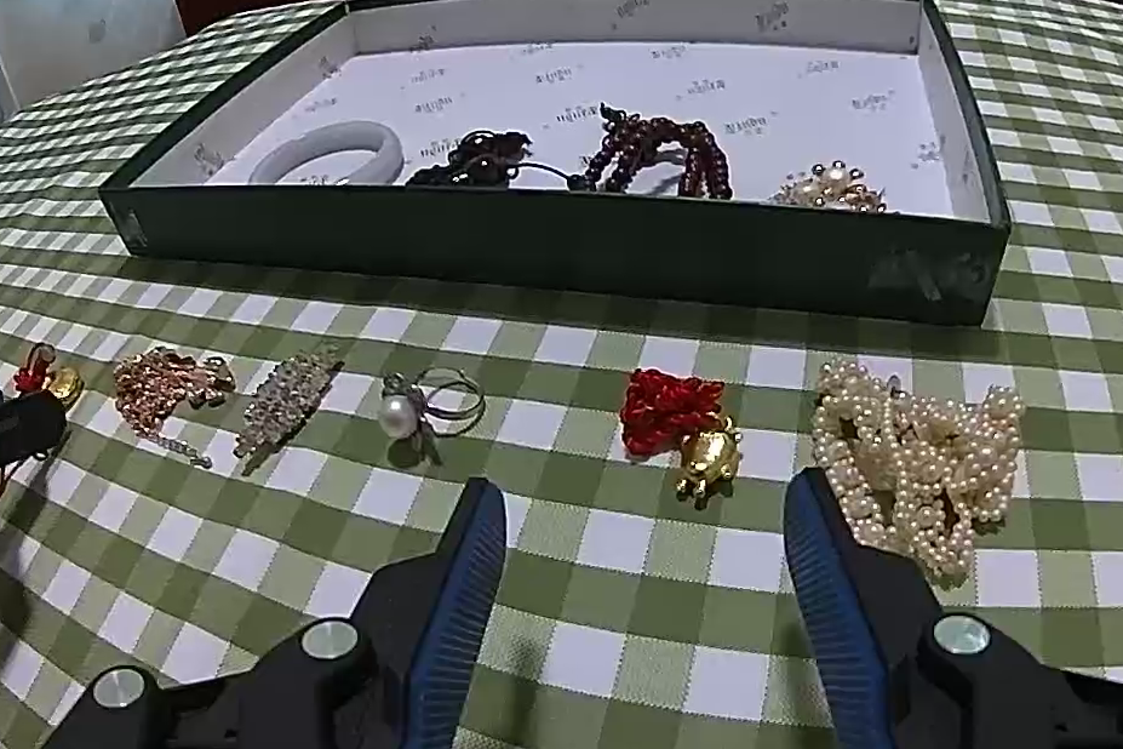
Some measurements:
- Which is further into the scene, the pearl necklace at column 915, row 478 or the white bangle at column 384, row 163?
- Given the pearl necklace at column 915, row 478 and the white bangle at column 384, row 163, the farther one from the lens is the white bangle.
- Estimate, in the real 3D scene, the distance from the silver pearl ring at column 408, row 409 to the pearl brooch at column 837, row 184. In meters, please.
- A string stretched from the silver pearl ring at column 408, row 409 to the pearl brooch at column 837, row 184 would measure 0.155 m.
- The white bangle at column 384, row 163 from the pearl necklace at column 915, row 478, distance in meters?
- The straight-line distance between the white bangle at column 384, row 163 and the pearl necklace at column 915, row 478 is 0.228 m.
